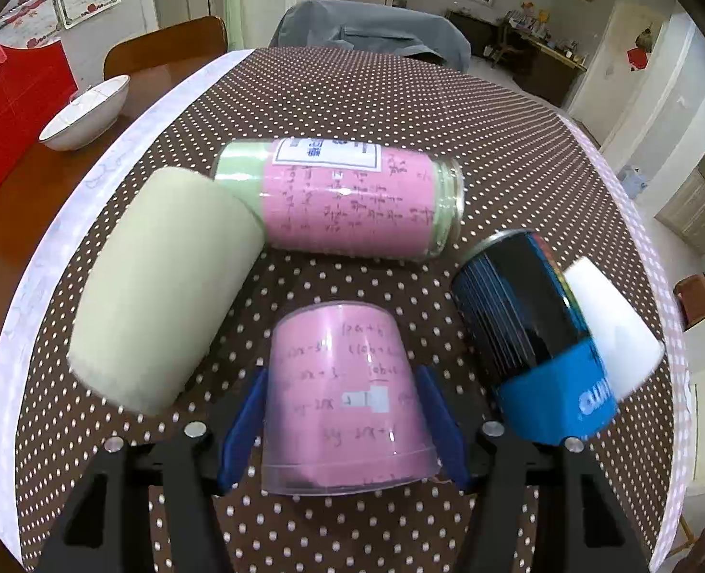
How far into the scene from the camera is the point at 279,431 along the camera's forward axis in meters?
0.088

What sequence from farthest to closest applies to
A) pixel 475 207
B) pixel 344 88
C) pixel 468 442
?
pixel 344 88, pixel 475 207, pixel 468 442

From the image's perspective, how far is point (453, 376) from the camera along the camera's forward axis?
0.156m

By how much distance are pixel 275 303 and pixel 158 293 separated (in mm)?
75

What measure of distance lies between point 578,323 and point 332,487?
4.94 inches

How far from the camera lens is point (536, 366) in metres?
0.110

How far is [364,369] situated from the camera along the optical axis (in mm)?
94

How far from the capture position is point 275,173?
0.134 metres

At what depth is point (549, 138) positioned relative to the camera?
0.338m

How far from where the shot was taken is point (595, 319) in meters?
0.130

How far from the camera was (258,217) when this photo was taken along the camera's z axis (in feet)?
0.459

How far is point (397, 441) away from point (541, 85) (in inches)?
157.00

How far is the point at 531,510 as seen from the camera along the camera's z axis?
0.117 meters

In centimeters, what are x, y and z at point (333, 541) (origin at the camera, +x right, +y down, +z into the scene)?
(-0.8, 12.7, 10.6)

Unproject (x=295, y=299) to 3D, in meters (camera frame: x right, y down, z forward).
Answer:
(-0.033, 0.007, 0.169)

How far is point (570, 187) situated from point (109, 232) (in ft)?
1.589

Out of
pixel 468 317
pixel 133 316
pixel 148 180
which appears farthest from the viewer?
pixel 468 317

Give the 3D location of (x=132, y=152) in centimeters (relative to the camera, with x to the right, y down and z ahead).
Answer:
(-24.0, -15.1, 23.4)

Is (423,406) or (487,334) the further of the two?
(487,334)

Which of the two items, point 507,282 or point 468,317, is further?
point 468,317

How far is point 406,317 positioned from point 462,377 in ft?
0.160

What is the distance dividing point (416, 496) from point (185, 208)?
17.6 centimetres

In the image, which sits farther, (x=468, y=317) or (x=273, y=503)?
(x=468, y=317)
